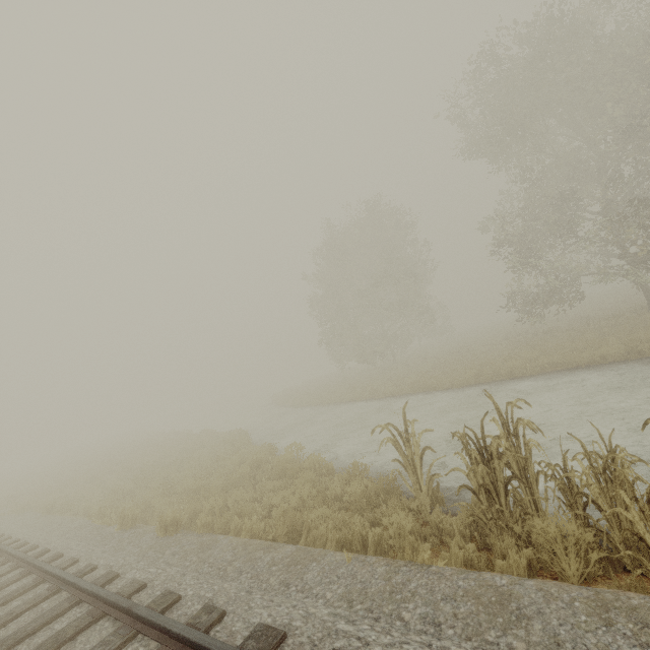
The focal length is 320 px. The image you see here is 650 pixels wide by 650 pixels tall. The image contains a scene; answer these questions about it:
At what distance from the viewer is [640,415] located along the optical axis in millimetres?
7461

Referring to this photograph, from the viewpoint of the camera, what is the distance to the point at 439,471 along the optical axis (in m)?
7.53

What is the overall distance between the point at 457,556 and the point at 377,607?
1303 mm

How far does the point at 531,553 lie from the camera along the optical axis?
3693 millimetres

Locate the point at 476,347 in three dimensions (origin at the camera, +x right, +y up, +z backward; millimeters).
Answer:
(11103, -1671, -23766)

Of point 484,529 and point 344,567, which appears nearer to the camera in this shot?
point 344,567

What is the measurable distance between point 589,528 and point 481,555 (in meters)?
1.25

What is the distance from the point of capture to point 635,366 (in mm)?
10664

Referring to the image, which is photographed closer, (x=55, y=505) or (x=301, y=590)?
(x=301, y=590)

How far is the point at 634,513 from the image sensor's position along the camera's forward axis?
315 centimetres

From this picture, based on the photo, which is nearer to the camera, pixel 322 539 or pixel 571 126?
pixel 322 539

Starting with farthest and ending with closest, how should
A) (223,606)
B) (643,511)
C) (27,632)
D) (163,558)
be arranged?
(163,558) → (27,632) → (223,606) → (643,511)

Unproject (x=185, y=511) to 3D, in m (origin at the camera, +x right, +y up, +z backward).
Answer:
(-3.39, -4.53, -7.89)

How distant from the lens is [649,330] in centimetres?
1283

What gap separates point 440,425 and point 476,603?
8.40 meters

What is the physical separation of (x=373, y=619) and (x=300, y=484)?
12.4ft

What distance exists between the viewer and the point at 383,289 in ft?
89.4

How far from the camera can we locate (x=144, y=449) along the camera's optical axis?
77.4 feet

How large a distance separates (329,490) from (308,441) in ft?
23.6

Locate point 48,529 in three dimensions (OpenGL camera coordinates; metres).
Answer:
(-8.69, -6.42, -10.20)

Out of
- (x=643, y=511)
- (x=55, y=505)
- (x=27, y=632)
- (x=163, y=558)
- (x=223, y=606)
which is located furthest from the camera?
(x=55, y=505)
